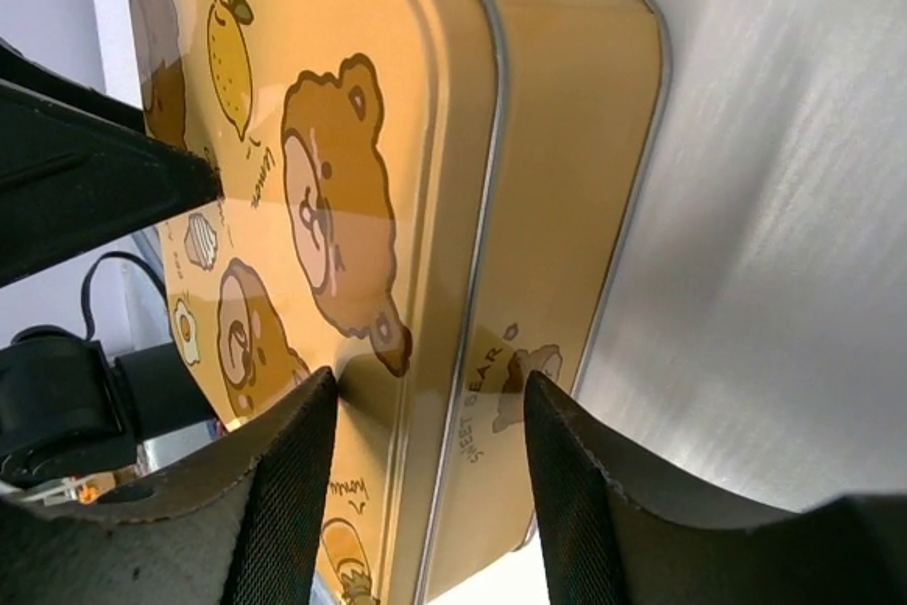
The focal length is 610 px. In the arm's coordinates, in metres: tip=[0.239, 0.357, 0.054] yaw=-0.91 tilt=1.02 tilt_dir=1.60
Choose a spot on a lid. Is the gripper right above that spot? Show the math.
Lid: at (331, 173)
Spot straight below the gripper: (430, 386)
Offset right in the image ≈ -0.008 m
Offset up in the image ≈ 0.052 m
Image right, in the arm's axes = (cos(yaw), sin(yaw)) = (cos(-0.91), sin(-0.91)) = (0.614, -0.790)
Image up, in the arm's axes = (-sin(yaw), cos(yaw)) = (0.790, 0.614)
Move = offset right · image right + offset up · image up = -0.008 · (0.614, -0.790) + 0.052 · (0.790, 0.614) = (0.036, 0.038) m
Goal = tip + move = (0.239, 0.357) + (0.036, 0.038) = (0.275, 0.395) m
Distance to move = √(0.036² + 0.038²) = 0.052 m
Lined up (within 0.02 m)? 0.052 ≥ 0.02, so no
